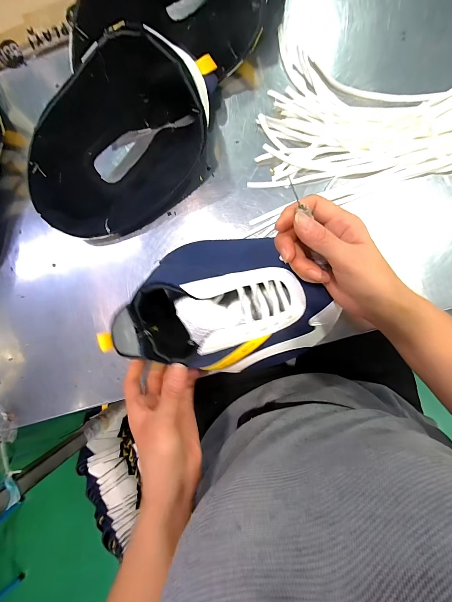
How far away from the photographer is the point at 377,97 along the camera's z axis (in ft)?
1.080

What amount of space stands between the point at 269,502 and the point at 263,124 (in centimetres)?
38.5

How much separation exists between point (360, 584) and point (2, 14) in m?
0.701

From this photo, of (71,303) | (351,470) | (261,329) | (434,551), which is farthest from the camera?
(71,303)

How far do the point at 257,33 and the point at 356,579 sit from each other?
47.6 centimetres

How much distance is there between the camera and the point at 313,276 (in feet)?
0.822

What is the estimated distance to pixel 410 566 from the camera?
13.4 cm

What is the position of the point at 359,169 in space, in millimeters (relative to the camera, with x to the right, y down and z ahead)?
(158, -155, 321)

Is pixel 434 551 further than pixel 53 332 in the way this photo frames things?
No

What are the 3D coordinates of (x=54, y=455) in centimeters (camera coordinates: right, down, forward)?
(-34.1, 30.7, 53.9)

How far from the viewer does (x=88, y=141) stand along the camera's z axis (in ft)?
1.086

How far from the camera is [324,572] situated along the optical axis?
143 millimetres

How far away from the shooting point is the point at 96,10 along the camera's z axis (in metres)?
0.290

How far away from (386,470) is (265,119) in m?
0.371

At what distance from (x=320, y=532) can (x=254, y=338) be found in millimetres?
154

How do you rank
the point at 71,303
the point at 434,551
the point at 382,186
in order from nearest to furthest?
the point at 434,551
the point at 382,186
the point at 71,303

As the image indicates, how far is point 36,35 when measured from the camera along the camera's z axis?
0.368 meters

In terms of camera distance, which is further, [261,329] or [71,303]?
[71,303]

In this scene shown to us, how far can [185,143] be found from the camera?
34.8 centimetres

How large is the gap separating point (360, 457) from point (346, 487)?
2.3 cm

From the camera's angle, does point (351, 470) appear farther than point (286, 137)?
No

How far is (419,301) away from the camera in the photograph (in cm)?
23.2

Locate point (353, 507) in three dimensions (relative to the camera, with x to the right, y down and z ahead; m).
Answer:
(0.075, 0.122, 0.160)
